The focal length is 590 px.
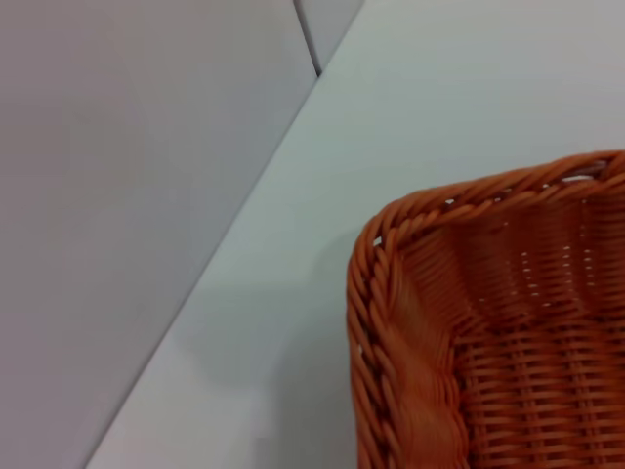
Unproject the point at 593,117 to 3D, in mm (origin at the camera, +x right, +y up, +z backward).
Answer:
(157, 65, -329)

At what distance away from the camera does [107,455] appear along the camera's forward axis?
0.295 m

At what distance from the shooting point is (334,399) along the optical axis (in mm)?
288

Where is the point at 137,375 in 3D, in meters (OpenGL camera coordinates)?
(-0.088, -0.073, -0.313)

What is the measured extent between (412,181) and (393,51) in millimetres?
93

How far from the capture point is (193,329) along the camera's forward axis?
1.043 feet

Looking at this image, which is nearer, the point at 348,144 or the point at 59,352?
the point at 59,352

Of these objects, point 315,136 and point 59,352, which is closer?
point 59,352

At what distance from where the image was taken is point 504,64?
35.3cm

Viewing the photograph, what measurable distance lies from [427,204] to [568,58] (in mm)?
171

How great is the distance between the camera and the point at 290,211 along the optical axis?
1.094ft

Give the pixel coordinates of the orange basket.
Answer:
(391, 322)

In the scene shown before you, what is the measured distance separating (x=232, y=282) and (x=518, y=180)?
158mm

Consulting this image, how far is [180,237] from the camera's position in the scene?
0.986ft

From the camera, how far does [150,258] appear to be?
28.5 cm

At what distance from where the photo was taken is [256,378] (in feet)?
0.988

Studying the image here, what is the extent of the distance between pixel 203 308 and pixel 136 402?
58 millimetres
